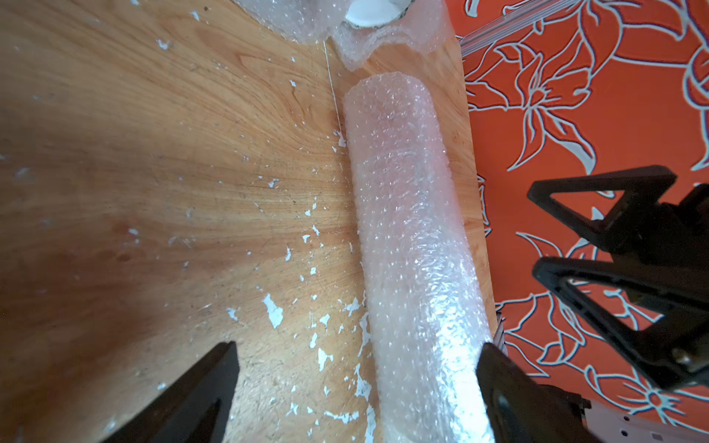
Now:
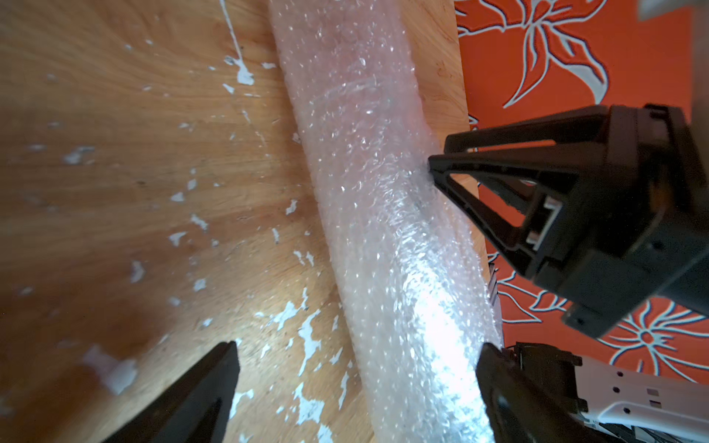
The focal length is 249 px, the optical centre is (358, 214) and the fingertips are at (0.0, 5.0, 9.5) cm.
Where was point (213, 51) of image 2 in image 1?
[329, 127]
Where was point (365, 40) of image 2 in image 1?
[409, 123]
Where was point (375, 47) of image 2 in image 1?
[415, 128]
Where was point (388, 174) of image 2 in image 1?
[416, 217]
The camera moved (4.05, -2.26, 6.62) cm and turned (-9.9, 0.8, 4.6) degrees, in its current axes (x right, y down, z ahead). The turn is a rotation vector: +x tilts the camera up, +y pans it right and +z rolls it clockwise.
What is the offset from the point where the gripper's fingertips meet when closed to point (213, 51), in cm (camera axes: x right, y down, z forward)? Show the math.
Same point in image 1: (329, 127)
Lens distortion: small
Corrected for the turn = (329, 127) rotated by (9.9, -0.8, -4.6) degrees = (314, 78)
Disparity in x = 314 - 213 = 101 px
Pixels from centre = 314 - 358 = -44 px
Depth = (focal length * move right - pixels from centre * move ahead) / disparity = (249 * 4.05 - (-44) * 6.62) / 101 = (1008.45 - (-291.28)) / 101 = 1299.73 / 101 = 12.9 cm
Right of the camera: about -7.6 cm
Down from the camera: about -7.9 cm
From the fingertips = (right, down, depth) - fingertips = (-7.6, -7.9, 12.9) - (0.0, 5.0, 9.5) = (-7.6, -12.9, 3.4) cm
If I closed now, would that point be between the fingertips? no
